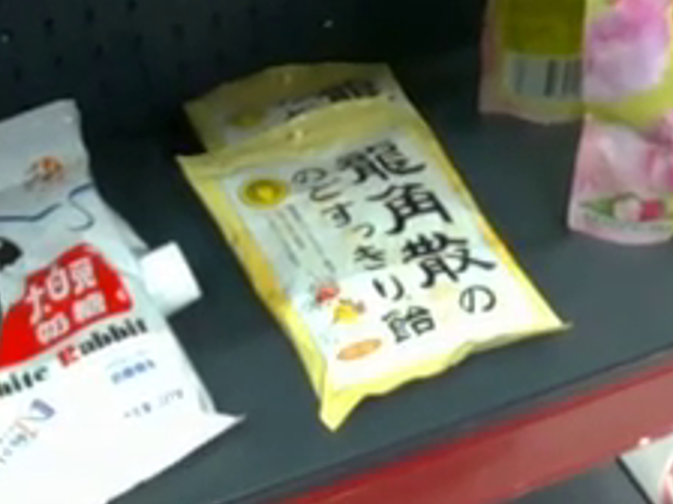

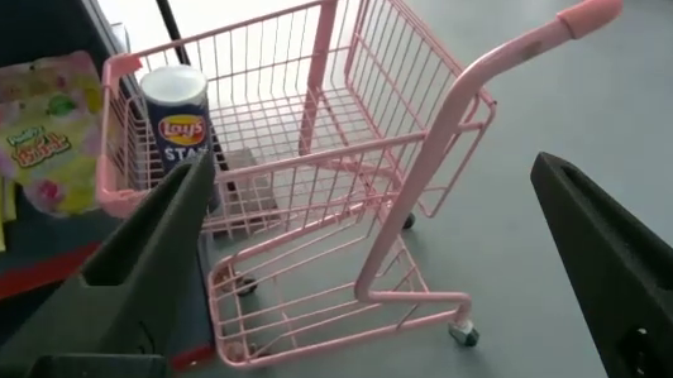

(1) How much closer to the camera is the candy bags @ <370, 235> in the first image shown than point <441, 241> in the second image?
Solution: 75.6 cm
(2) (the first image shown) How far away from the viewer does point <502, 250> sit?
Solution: about 50.9 cm
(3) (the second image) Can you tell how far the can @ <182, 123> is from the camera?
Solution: about 44.9 cm
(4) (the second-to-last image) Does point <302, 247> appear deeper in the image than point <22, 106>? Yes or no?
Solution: no
